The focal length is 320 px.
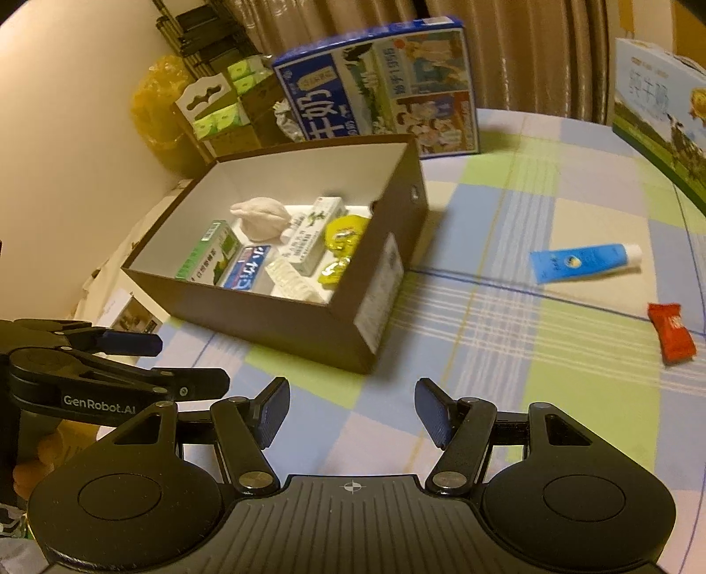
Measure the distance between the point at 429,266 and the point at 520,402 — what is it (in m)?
0.188

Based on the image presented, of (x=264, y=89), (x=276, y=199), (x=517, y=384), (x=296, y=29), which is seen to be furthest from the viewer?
(x=296, y=29)

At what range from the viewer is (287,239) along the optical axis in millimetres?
449

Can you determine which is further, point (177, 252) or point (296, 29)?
point (296, 29)

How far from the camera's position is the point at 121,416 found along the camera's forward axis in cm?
10.5

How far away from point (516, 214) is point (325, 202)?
10.44 inches

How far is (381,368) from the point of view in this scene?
318 mm

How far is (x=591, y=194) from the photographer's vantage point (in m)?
0.361

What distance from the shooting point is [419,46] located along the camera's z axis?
1.115 feet

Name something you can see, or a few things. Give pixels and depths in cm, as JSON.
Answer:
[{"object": "tabletop", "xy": [508, 309], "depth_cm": 31.3}]

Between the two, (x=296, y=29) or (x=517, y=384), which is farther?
(x=296, y=29)

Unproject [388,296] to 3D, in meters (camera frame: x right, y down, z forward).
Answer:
(0.035, -0.008, 0.326)

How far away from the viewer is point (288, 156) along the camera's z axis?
0.435 metres

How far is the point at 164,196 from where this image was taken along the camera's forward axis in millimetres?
1550

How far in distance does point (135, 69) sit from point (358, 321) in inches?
72.12

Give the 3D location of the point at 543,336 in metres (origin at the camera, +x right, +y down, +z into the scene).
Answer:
(0.187, 0.031, 0.284)

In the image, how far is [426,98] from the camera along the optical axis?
0.409 metres

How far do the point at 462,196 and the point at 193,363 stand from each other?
0.431 metres
